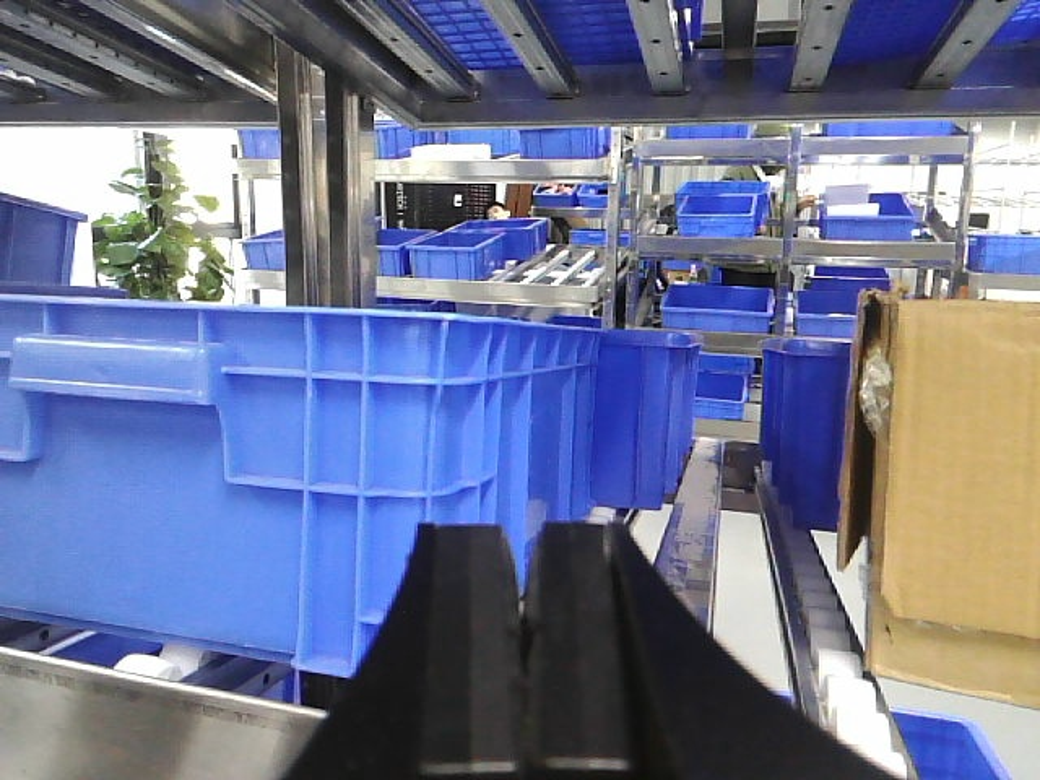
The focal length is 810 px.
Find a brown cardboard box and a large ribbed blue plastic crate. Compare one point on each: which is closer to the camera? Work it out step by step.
Brown cardboard box: at (951, 473), depth ≈ 39.2 cm
Large ribbed blue plastic crate: at (309, 473), depth ≈ 34.7 cm
Comparison: 34.7 < 39.2
Answer: large ribbed blue plastic crate
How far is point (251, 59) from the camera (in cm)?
100.5
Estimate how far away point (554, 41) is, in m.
0.995
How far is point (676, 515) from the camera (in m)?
0.653
